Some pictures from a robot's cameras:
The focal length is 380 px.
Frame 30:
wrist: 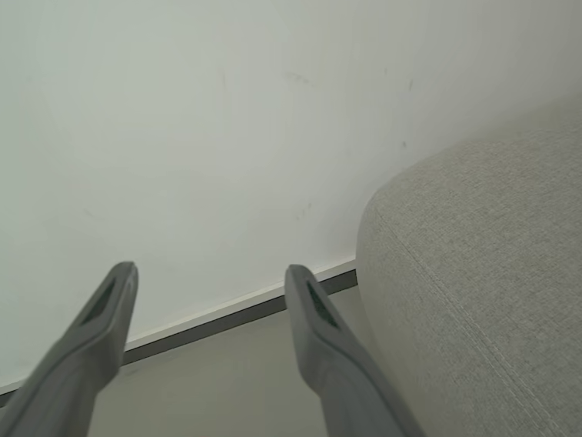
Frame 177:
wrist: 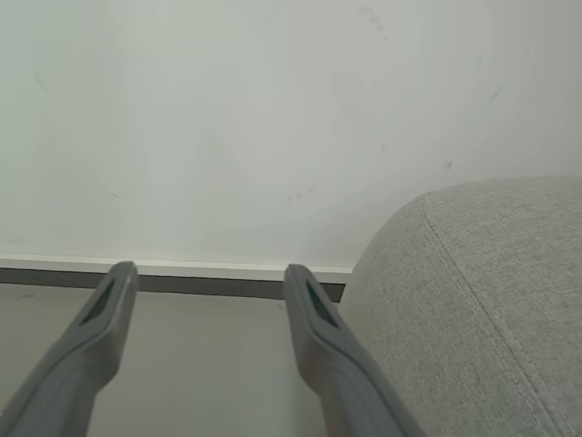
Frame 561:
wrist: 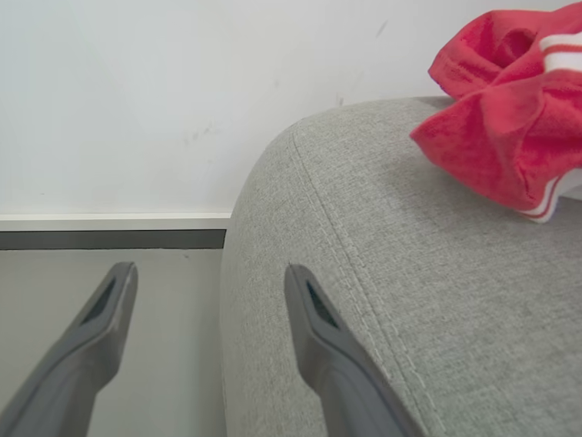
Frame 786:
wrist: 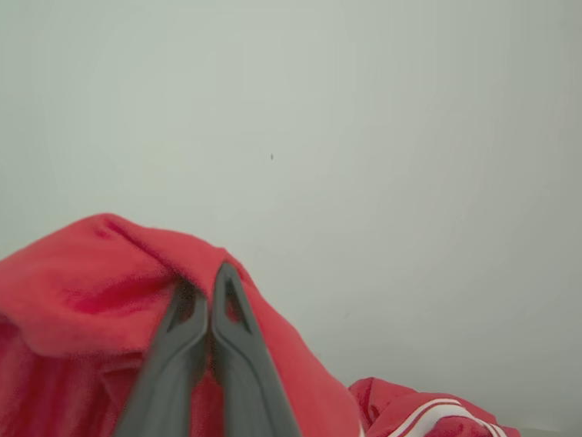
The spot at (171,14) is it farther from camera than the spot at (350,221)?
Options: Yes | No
No
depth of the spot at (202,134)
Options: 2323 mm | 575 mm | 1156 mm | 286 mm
575 mm
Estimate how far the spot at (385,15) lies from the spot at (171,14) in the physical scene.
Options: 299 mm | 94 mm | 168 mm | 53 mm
299 mm
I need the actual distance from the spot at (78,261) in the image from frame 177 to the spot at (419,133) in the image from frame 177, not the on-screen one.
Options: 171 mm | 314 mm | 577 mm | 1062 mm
577 mm
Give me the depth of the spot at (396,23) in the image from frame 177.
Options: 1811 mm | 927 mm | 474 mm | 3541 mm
474 mm
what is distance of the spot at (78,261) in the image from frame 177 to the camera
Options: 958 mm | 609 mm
609 mm
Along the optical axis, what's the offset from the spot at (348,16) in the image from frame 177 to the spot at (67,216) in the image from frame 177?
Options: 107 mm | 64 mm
107 mm
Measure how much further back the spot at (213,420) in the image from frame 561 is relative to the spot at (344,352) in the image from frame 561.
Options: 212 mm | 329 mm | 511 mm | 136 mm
329 mm
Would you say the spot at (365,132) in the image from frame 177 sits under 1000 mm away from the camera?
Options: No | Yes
Yes
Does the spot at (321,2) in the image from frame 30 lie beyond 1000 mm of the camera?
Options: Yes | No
No
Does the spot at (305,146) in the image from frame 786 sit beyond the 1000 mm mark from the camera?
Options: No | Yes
No
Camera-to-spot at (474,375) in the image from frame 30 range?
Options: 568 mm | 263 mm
263 mm
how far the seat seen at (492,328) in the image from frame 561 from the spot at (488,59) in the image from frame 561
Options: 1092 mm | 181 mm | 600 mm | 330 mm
181 mm
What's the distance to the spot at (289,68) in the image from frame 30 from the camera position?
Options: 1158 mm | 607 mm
607 mm
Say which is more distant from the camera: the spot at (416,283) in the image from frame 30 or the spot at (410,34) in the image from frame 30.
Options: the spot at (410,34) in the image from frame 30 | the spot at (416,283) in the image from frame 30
the spot at (410,34) in the image from frame 30
